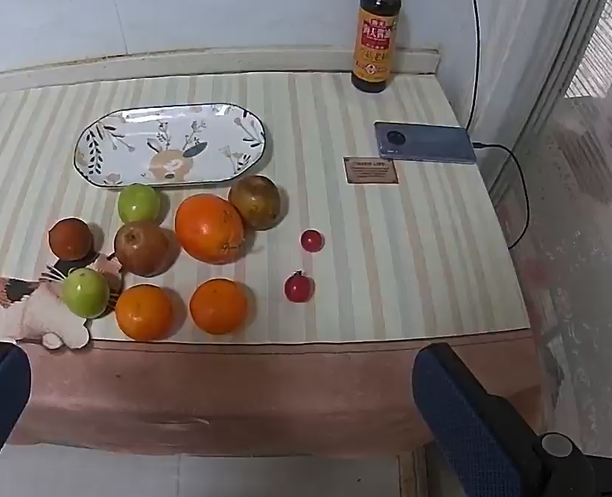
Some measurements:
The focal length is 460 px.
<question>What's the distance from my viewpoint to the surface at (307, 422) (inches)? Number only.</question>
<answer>19.0</answer>
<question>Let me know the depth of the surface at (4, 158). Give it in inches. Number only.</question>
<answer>24.2</answer>
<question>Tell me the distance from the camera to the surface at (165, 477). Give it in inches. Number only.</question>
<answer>42.6</answer>
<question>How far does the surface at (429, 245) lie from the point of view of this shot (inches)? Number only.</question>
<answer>23.3</answer>
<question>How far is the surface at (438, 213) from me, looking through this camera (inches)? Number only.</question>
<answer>24.5</answer>
